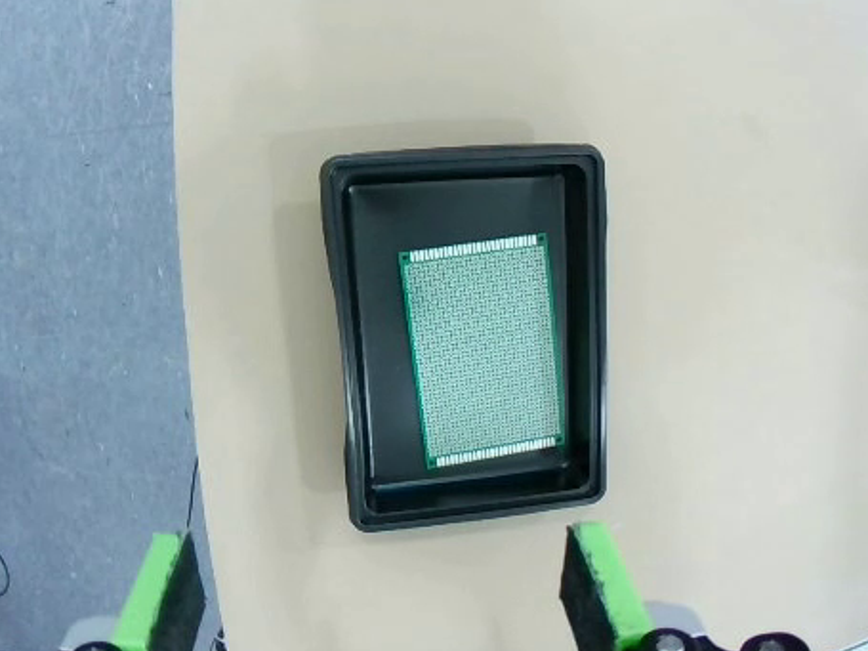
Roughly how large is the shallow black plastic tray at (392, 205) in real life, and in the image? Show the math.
Real span ≈ 18.7 cm
Edges: (460, 149), (483, 515)
Span in pixels = √((483 − 460)² + (515 − 149)²) = 367 px
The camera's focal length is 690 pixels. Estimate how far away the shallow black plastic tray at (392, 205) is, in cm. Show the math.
Depth = focal length × real span / span in pixels = 690 × 18.7 / 367 = 35.2 cm
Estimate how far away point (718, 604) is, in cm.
41.6
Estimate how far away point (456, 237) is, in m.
0.349
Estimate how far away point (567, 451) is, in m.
0.372
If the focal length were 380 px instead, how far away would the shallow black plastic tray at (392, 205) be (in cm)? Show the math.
Depth = focal length × real span / span in pixels = 380 × 18.7 / 367 = 19.4 cm
